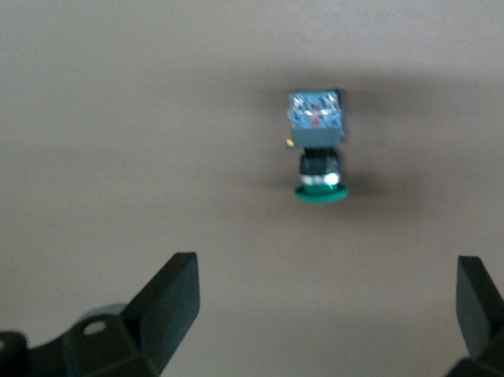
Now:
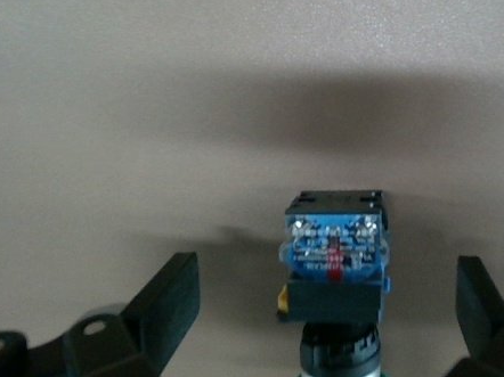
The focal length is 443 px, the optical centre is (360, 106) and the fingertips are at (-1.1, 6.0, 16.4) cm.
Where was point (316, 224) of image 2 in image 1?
[305, 99]
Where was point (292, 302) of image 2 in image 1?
[295, 135]
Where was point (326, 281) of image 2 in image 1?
[311, 127]
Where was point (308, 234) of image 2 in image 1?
[301, 103]
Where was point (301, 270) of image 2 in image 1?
[298, 122]
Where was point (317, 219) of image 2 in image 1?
[306, 96]
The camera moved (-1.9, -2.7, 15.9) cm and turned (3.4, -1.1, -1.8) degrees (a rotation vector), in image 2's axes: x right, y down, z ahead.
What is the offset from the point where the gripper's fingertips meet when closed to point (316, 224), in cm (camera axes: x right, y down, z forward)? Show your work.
Same point in image 1: (305, 99)
Lens distortion: small
Corrected for the turn = (305, 99) rotated by (-3.4, 1.1, 1.8) degrees = (313, 124)
Shift in y = 124 - 224 = -100 px
Pixels from centre = 124 - 106 = 18 px
Depth = (focal length * move down - pixels from centre * move ahead) / shift = (443 * (-2.7) - 18 * 15.9) / (-100) = (-1196.1 - 286.2) / (-100) = -1482.3 / (-100) = 14.8 cm
Right of the camera = (x - centre x) * depth / focal length = (316 - 360) * 14.8 / 443 = -1.5 cm
Down from the camera = (y - centre y) * depth / focal length = (224 - 106) * 14.8 / 443 = 3.9 cm
Offset = (right, down, depth) - fingertips = (-1.5, 3.9, 14.8) - (-1.1, 6.0, 16.4) = (-0.4, -2.1, -1.6) cm
Would closing now pinch that exact spot? no
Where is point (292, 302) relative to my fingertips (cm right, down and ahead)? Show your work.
Same point in image 1: (295, 135)
Lens distortion: small
Corrected for the turn = (295, 135) rotated by (-3.4, 1.1, 1.8) degrees = (302, 159)
Shift in y = 159 - 302 = -143 px
Pixels from centre = 159 - 106 = 53 px
Depth = (focal length * move down - pixels from centre * move ahead) / shift = (443 * (-2.7) - 53 * 15.9) / (-143) = (-1196.1 - 842.7) / (-143) = -2038.8 / (-143) = 14.3 cm
Right of the camera = (x - centre x) * depth / focal length = (292 - 360) * 14.3 / 443 = -2.2 cm
Down from the camera = (y - centre y) * depth / focal length = (302 - 106) * 14.3 / 443 = 6.3 cm
Offset = (right, down, depth) - fingertips = (-2.2, 6.3, 14.3) - (-1.1, 6.0, 16.4) = (-1.1, 0.3, -2.1) cm
Would closing now pinch that exact spot? yes
